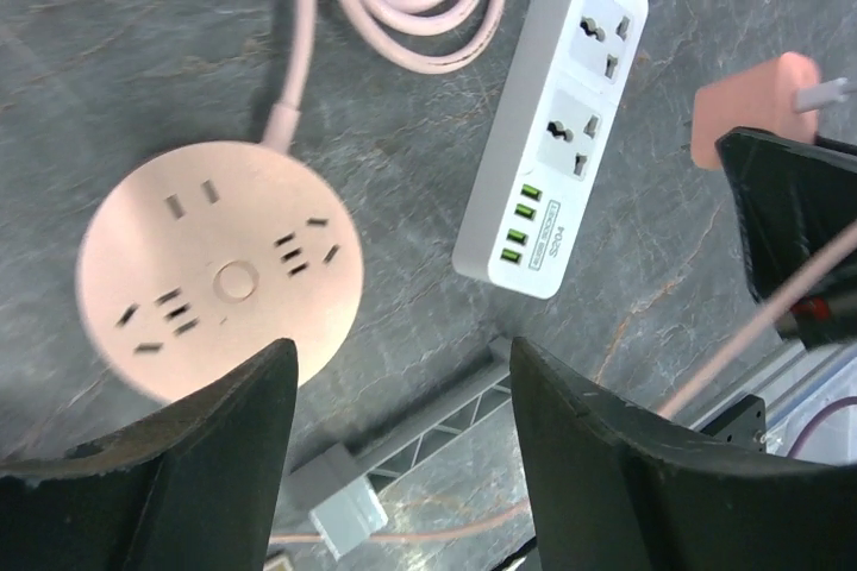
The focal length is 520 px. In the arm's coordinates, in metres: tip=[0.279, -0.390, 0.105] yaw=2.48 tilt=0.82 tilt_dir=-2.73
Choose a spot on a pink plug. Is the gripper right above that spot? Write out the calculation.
Pink plug: pixel (748, 100)
Spot straight below the gripper: (328, 308)
Gap right in the picture ≈ 0.182 m
Gap up in the picture ≈ 0.086 m
Picture right, in the arm's axes = (cos(yaw), sin(yaw)) = (cos(2.48), sin(2.48)) = (-0.789, 0.614)
Picture up, in the arm's axes = (-sin(yaw), cos(yaw)) = (-0.614, -0.789)
Move = gap right × picture right + gap up × picture up = 0.182 × (-0.789, 0.614) + 0.086 × (-0.614, -0.789) = (-0.196, 0.044) m
New position = tip + move = (0.279, -0.390) + (-0.196, 0.044) = (0.083, -0.346) m
Length of the move = √((-0.196)² + 0.044²) = 0.201 m
Lined up (within 0.02 m)? 0.201 ≥ 0.02, so no
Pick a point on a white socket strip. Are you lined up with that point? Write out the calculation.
White socket strip: pixel (576, 48)
Spot straight below the gripper: (328, 308)
Gap right in the picture ≈ 0.120 m
Gap up in the picture ≈ 0.111 m
Picture right, in the arm's axes = (cos(yaw), sin(yaw)) = (cos(2.48), sin(2.48)) = (-0.789, 0.614)
Picture up, in the arm's axes = (-sin(yaw), cos(yaw)) = (-0.614, -0.789)
Move = gap right × picture right + gap up × picture up = 0.120 × (-0.789, 0.614) + 0.111 × (-0.614, -0.789) = (-0.163, -0.014) m
New position = tip + move = (0.279, -0.390) + (-0.163, -0.014) = (0.116, -0.404) m
Length of the move = √((-0.163)² + (-0.014)²) = 0.164 m
Lined up (within 0.02 m)? 0.164 ≥ 0.02, so no
